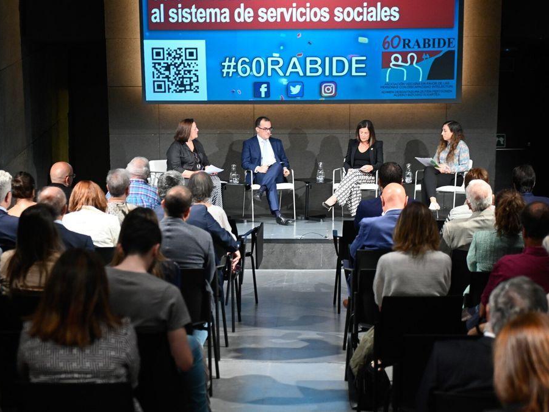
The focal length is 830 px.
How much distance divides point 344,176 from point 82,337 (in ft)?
21.4

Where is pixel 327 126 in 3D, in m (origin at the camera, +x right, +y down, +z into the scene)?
(0.64, -0.95, 9.93)

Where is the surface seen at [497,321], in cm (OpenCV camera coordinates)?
(70, 36, 264)

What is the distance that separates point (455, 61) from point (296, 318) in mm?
4351

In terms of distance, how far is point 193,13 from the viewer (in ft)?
30.9

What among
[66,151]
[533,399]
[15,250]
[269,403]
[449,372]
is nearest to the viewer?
[533,399]

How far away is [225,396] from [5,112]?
5.22 meters

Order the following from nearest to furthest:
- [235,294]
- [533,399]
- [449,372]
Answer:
[533,399] < [449,372] < [235,294]

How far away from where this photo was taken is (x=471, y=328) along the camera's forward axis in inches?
170

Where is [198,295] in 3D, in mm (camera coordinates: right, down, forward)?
(-405, 475, 4440)

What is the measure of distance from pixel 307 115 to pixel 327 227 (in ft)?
5.30

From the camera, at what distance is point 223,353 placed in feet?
18.1

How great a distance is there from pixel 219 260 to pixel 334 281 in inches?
86.0

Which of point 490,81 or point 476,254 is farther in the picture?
point 490,81

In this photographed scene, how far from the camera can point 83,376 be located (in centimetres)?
265

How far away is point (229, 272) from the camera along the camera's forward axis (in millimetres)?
5902

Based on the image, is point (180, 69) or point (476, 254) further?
point (180, 69)

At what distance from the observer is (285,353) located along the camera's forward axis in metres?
5.51

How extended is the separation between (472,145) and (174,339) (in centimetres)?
743

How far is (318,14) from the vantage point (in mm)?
9399

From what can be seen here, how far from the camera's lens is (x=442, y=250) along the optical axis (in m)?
5.48

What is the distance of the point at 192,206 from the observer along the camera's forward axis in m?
5.28

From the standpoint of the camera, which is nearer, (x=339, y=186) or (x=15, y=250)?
(x=15, y=250)
